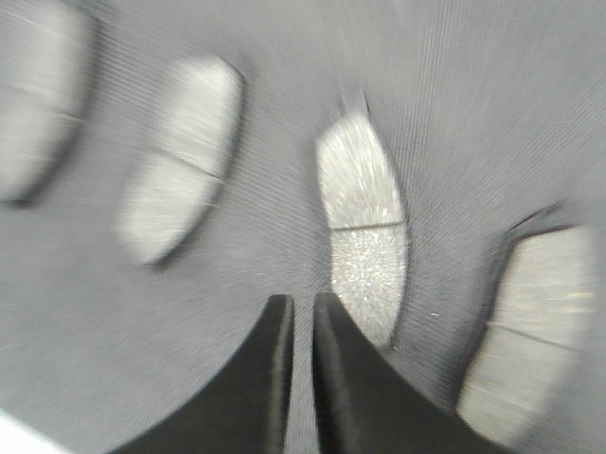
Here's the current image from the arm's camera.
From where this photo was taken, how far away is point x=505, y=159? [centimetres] About 23 centimetres.
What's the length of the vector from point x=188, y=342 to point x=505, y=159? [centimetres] About 19 centimetres.
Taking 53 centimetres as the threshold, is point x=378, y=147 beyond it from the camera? Nope.
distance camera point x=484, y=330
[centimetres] About 22 centimetres.
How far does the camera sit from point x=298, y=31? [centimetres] About 24 centimetres.
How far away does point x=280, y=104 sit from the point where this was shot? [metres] About 0.24 metres.
